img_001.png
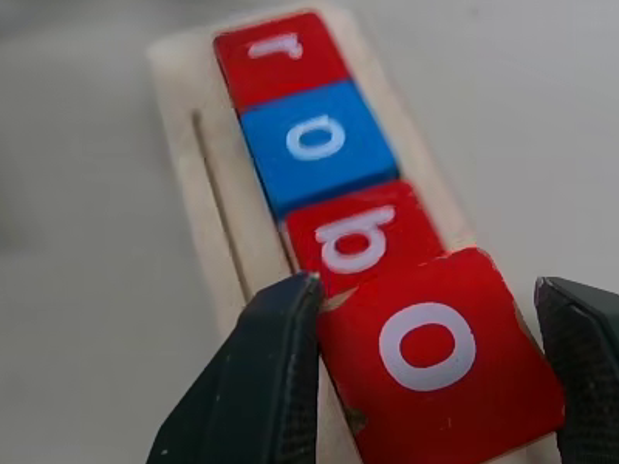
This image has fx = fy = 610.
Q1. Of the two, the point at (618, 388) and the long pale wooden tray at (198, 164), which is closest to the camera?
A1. The point at (618, 388)

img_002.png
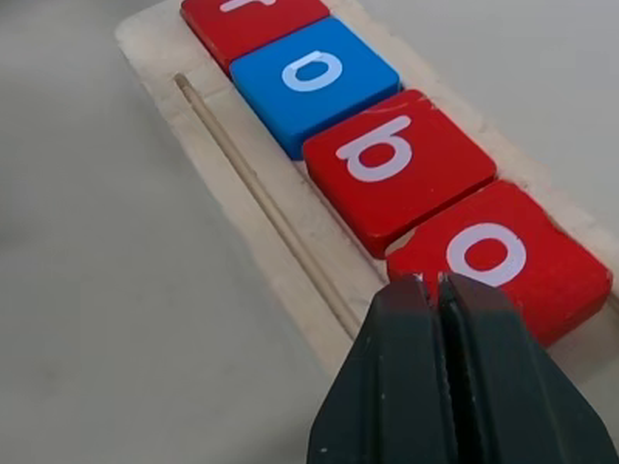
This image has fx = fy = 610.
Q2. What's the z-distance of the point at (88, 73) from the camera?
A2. 7 inches

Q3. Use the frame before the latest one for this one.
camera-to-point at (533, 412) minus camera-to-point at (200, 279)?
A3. -2 inches

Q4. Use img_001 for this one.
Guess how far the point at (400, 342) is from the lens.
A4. 4 inches

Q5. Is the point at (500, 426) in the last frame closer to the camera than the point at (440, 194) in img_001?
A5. Yes

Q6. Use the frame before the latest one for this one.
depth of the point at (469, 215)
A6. 6 inches

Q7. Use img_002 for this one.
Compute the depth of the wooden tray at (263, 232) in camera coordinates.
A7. 5 inches

